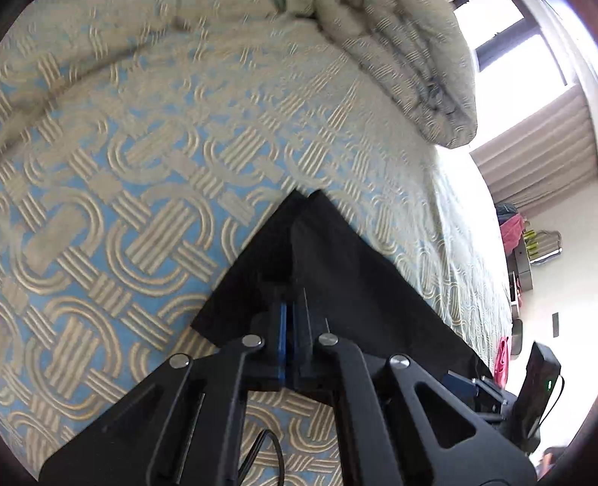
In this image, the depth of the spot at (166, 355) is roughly 117 millimetres.
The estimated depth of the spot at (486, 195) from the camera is 1064 millimetres.
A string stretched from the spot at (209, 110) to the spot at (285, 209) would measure 134 millimetres.
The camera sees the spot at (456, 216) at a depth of 512 millimetres.
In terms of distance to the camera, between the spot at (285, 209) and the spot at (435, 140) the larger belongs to the spot at (435, 140).
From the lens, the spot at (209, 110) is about 200 millimetres away.
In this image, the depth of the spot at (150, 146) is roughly 154 millimetres.
